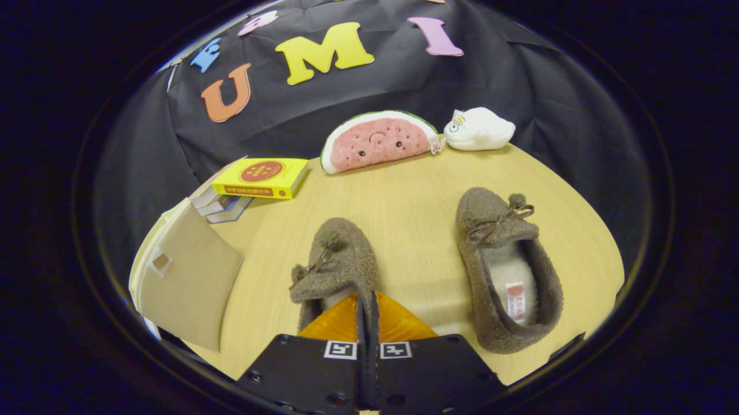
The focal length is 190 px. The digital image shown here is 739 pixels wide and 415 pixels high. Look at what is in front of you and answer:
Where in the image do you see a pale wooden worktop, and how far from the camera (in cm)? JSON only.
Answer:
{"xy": [415, 195], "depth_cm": 33.6}

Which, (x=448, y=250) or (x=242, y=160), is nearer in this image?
(x=448, y=250)

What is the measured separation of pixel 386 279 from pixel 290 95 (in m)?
0.807

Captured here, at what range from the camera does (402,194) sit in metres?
0.349

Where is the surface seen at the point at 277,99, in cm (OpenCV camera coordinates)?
(-40.7, -53.3, 55.7)

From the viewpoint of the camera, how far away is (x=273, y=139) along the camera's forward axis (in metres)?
0.680

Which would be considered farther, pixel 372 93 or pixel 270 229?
pixel 372 93

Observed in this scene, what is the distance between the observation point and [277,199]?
447mm

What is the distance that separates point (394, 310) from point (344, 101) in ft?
2.498

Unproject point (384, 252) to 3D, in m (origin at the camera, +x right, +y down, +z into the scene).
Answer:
(0.012, 0.064, 0.237)

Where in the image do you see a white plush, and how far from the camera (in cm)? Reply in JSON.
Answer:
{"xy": [479, 129], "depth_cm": 36.9}

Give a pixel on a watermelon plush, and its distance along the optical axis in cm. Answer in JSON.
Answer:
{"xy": [378, 141], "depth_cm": 41.9}

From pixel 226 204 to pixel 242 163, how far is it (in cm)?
16.8

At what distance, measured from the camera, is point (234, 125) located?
0.594 m

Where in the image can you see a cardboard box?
(185, 282)

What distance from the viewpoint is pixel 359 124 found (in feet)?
1.335

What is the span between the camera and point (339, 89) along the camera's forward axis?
561mm

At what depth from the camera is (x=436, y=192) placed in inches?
13.11

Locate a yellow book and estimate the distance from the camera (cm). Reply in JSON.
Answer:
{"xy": [262, 177], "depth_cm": 42.7}

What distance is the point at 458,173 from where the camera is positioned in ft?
1.231

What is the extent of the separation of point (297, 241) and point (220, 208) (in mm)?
354

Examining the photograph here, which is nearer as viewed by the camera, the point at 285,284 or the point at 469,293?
the point at 469,293
